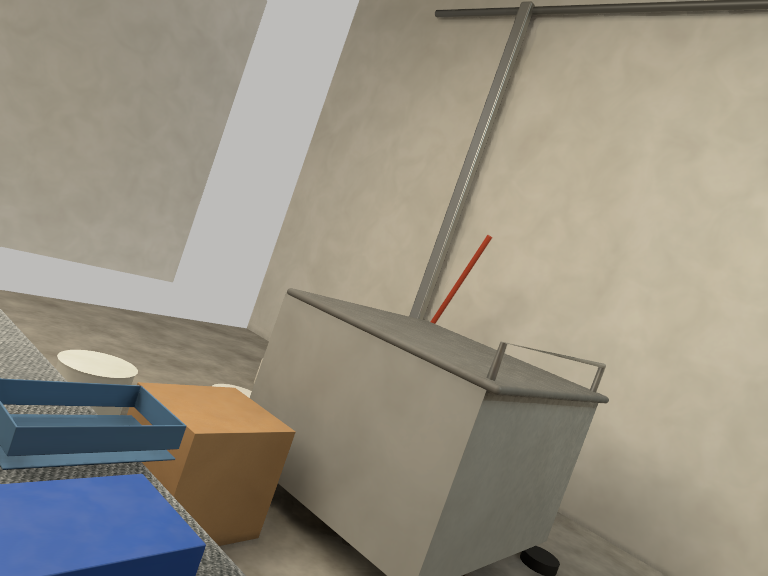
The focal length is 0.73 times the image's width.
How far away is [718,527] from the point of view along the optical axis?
3585 millimetres

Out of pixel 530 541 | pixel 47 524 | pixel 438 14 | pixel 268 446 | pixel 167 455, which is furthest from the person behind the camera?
pixel 438 14

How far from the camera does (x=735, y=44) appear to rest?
13.232 ft

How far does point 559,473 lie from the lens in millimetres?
3003

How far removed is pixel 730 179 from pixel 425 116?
282.6 centimetres

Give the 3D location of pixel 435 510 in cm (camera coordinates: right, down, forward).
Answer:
(19.7, 85.0, 217.9)

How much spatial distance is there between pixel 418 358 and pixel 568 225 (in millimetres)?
2695

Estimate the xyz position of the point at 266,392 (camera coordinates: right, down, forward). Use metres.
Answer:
(-0.595, 0.529, 2.890)

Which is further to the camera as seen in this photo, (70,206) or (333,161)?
(70,206)

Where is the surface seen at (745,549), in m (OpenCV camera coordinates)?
(2.206, 1.596, 3.480)

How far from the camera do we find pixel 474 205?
16.878 feet

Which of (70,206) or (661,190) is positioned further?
(70,206)

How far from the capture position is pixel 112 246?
24.430ft

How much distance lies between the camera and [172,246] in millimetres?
8050

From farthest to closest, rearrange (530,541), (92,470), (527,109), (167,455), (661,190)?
(527,109) > (661,190) > (530,541) > (167,455) > (92,470)

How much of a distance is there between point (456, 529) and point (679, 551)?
88.99 inches

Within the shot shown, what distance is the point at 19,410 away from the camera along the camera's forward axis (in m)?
1.095

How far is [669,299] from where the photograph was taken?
157.45 inches

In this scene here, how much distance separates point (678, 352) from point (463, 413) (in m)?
2.430

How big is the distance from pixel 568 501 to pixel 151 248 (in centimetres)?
620.4

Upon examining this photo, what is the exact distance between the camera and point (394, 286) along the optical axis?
5.547 m

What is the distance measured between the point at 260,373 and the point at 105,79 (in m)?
5.555
